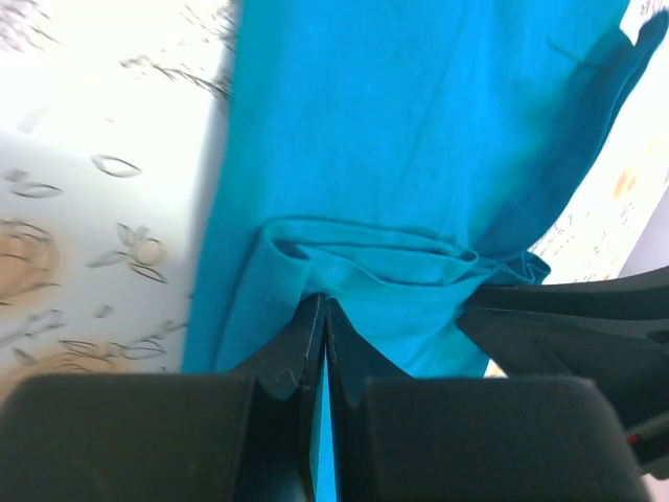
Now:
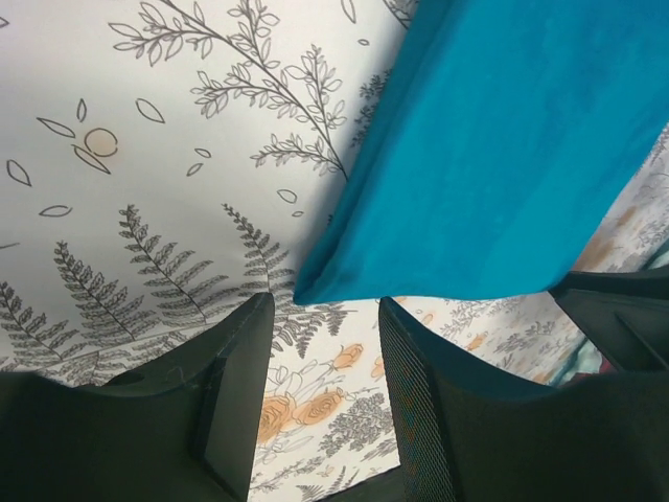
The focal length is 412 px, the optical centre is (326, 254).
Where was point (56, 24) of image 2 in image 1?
out of view
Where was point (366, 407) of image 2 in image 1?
out of view
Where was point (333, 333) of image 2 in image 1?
out of view
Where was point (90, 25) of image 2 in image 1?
out of view
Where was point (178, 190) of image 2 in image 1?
out of view
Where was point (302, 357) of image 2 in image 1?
out of view
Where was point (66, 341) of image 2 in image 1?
out of view
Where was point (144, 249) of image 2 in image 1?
out of view
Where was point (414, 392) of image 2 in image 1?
on the gripper
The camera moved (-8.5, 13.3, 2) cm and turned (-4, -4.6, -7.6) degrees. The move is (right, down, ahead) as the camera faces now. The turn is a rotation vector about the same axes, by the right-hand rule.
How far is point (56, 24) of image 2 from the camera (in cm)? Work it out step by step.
Match in image 1: out of view, so can't triangulate
Depth by eye ≈ 8.4 cm
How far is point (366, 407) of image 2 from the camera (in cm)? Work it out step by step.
Match in image 1: out of view, so can't triangulate
Depth by eye ≈ 27.0 cm
